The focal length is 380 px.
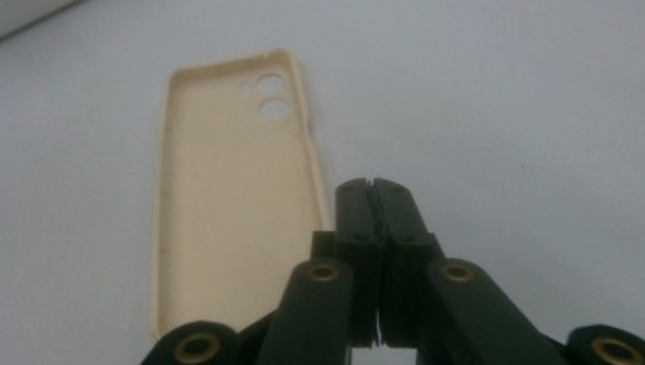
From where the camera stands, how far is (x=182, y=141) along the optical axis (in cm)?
21.7

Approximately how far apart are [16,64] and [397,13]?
0.26 meters

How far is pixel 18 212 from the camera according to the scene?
0.668ft

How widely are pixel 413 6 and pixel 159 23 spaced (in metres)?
0.18

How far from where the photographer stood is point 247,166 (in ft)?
0.67

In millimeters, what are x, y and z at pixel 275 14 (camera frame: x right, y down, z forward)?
(-33, -119, 273)

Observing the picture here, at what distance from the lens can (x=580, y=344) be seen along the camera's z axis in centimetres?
5.1

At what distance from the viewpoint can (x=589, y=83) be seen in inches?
8.44

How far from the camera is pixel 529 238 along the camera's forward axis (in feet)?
0.55

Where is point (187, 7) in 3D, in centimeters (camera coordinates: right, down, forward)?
(-10.0, -13.0, 28.6)

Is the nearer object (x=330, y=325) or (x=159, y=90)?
(x=330, y=325)

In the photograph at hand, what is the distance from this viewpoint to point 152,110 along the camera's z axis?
9.23 inches

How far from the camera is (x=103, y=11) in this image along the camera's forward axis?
29.1cm

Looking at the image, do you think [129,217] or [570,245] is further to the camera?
[129,217]

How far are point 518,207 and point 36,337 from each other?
0.736ft

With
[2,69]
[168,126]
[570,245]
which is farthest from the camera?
[2,69]

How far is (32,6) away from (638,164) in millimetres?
394

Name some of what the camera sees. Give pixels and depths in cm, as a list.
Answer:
- beige phone case [229, 191]: 19.7 cm
